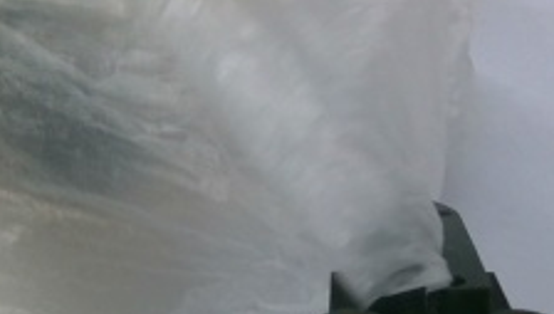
Give me the difference in range between point (493, 30) and point (483, 199), the first being farther. Answer: Approximately 6.1 cm.
Can you tell how much farther the camera is from point (453, 139) than from point (446, 241)? Answer: Approximately 10.9 cm.
For this image, determine the depth of point (510, 221). Answer: Approximately 17.1 cm.
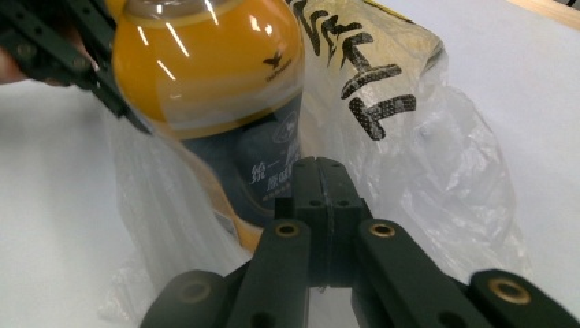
Give me the difference in range between point (499, 200) and point (30, 30), the first being farther. Answer: Approximately 3.0 cm.
For this image, determine the depth of point (546, 182). Answer: Approximately 18.5 cm.
